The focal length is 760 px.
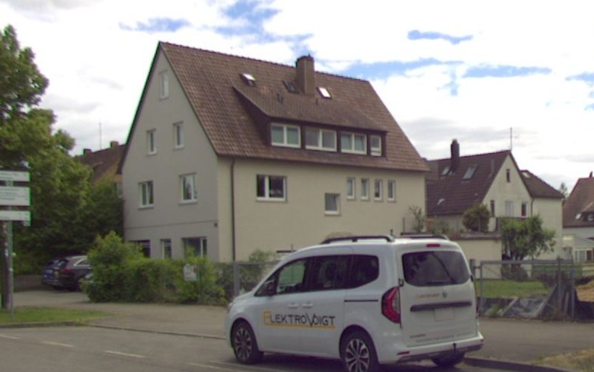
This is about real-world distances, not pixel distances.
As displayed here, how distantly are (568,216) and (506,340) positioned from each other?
61.3 metres

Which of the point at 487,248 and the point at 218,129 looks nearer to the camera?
the point at 218,129

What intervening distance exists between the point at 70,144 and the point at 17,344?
10.9 metres

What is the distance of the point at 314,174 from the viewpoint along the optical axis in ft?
134

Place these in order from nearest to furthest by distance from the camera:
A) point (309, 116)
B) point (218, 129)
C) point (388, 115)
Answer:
point (218, 129) < point (309, 116) < point (388, 115)

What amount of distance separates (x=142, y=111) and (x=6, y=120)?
18.0 meters

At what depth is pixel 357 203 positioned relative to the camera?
42590 millimetres

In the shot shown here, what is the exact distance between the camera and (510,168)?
53.6 metres

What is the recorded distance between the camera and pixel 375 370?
9.32m

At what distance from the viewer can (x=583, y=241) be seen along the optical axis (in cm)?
5683

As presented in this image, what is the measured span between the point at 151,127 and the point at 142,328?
24.8 meters

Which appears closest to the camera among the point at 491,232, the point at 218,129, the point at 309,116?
the point at 218,129

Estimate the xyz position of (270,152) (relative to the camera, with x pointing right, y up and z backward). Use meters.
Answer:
(-1.19, 1.59, -39.44)

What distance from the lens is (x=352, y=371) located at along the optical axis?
961 cm

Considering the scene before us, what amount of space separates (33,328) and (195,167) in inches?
735

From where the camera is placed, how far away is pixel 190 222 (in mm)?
39511

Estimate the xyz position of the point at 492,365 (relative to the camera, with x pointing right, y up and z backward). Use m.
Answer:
(2.73, -2.43, -10.24)

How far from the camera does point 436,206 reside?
178 ft

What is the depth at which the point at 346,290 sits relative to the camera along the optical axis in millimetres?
9849

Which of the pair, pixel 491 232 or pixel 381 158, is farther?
pixel 491 232

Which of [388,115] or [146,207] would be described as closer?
[146,207]

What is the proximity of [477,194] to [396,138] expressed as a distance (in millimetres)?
8788

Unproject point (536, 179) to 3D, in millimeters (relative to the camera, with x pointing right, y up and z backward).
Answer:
(18645, 589, -57534)
